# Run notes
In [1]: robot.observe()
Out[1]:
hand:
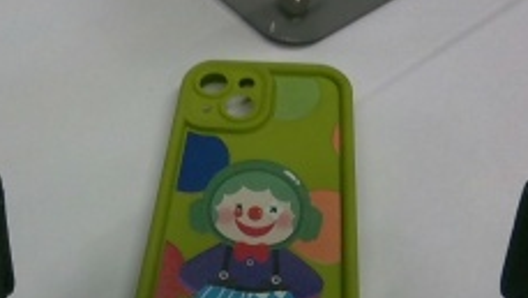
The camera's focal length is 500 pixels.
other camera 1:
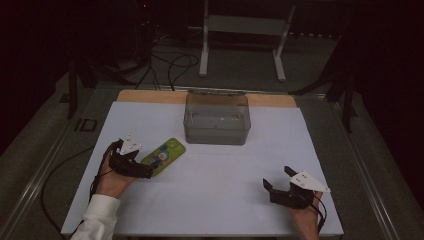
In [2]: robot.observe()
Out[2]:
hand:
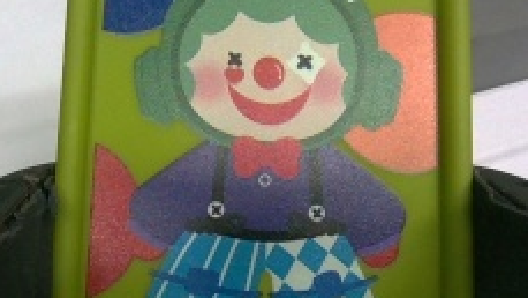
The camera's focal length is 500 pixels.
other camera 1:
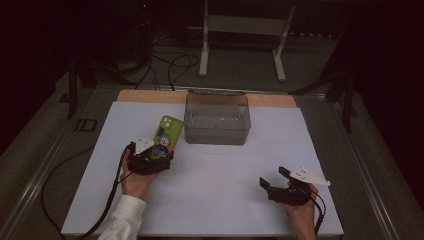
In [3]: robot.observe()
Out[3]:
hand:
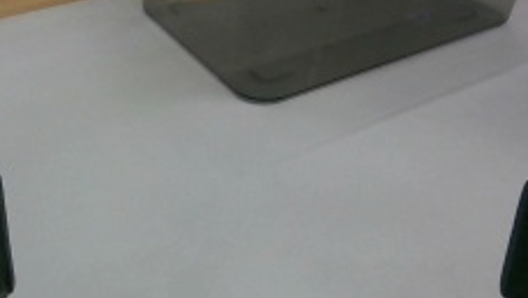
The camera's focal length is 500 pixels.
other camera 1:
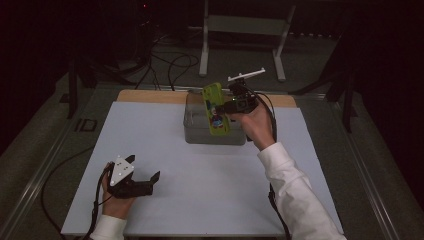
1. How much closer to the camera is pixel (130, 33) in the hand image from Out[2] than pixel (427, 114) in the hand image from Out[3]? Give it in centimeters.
19.8 cm
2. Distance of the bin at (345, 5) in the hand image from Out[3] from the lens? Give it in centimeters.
27.5 cm
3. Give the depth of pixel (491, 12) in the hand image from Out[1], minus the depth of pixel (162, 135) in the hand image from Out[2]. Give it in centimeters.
18.5 cm
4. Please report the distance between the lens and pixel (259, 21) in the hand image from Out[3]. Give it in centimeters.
25.7 cm
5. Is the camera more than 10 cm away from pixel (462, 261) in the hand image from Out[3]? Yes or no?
Yes
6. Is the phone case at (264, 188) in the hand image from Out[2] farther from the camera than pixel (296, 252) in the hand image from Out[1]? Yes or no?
No
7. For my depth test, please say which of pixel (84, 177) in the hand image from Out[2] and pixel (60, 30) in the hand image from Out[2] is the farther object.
Pixel (60, 30) in the hand image from Out[2]
